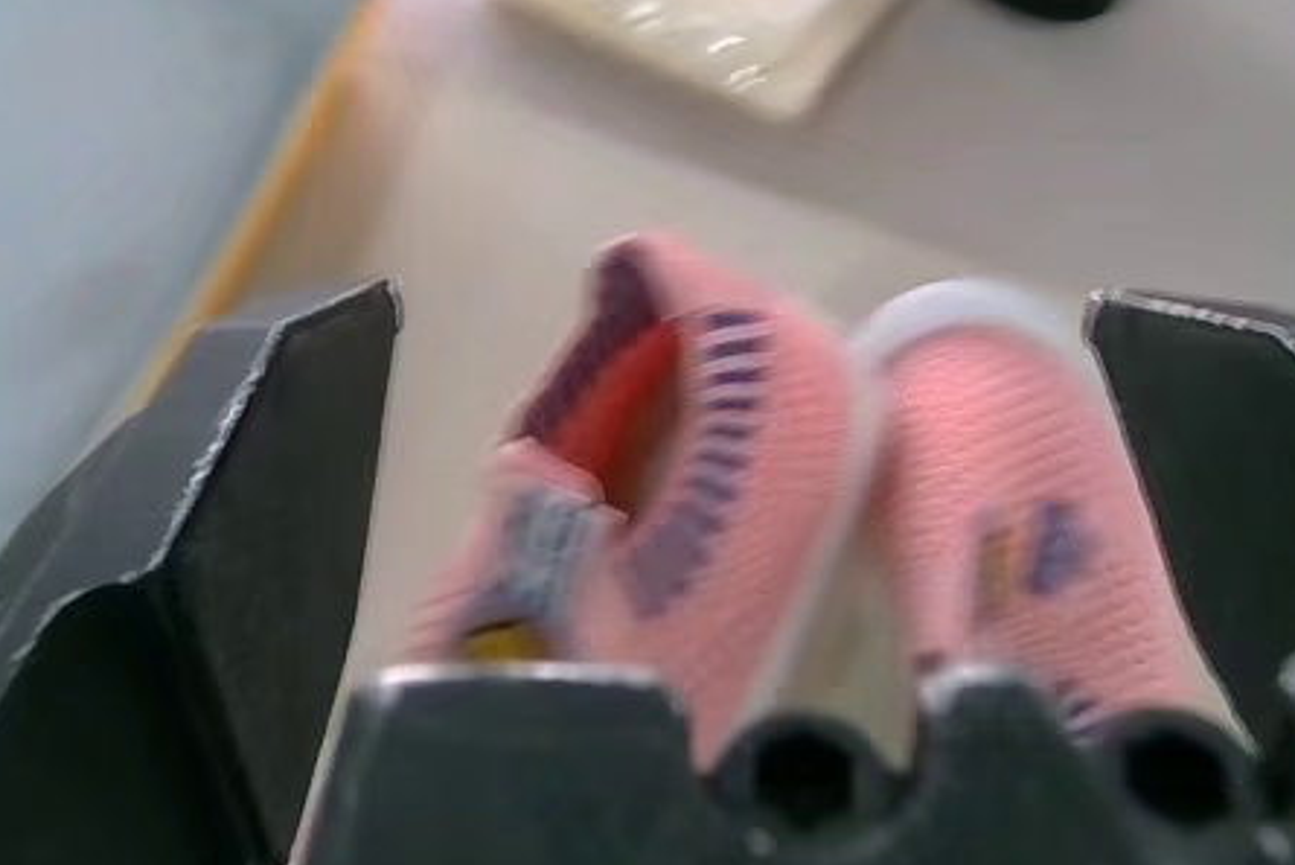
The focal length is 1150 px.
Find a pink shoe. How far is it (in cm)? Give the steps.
Position in the image: (679, 484)
Opposite edges: (511, 434), (822, 587)
Size in pixels = sqrt((822 - 511)^2 + (587 - 434)^2) = 347 px
Physical size ≈ 7.2 cm
Distance = focal length * physical size / size in pixels = 1150 * 7.2 / 347 = 23.9 cm
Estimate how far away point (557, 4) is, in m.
0.35
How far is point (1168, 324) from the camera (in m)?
0.09
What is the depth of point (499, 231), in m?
0.31
